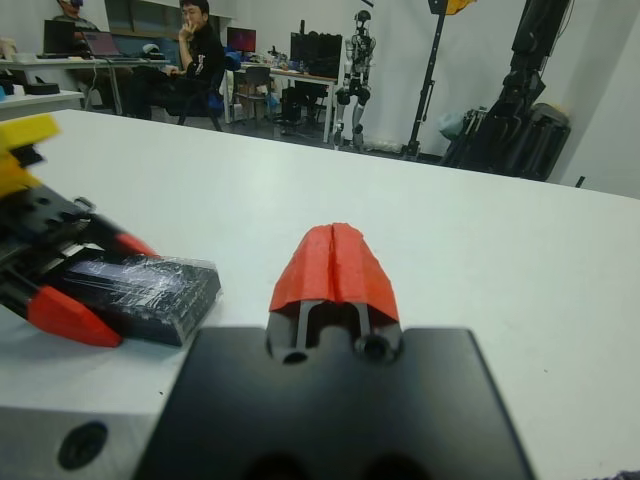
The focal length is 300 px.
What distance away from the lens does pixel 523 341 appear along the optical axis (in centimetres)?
23.6

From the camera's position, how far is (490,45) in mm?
2511

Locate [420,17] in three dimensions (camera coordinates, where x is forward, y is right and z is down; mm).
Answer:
(2491, 766, -2038)

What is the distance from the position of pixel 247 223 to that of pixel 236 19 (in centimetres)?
380.0

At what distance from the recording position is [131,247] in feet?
0.710

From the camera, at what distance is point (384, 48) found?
2.663 meters

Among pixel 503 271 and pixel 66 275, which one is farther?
pixel 503 271

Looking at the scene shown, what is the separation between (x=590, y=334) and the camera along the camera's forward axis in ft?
0.824

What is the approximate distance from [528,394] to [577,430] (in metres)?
0.031

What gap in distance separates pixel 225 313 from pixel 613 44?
8.361 ft

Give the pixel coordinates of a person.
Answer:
(192, 55)

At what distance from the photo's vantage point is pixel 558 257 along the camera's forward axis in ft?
1.168

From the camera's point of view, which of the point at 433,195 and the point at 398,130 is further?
the point at 398,130

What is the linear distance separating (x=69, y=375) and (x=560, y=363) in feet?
1.074

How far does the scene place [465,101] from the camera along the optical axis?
2.758 m

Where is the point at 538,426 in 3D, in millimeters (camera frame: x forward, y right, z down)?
(178, 126, 101)

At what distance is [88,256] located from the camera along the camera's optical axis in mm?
208

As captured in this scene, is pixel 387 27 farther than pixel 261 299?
Yes
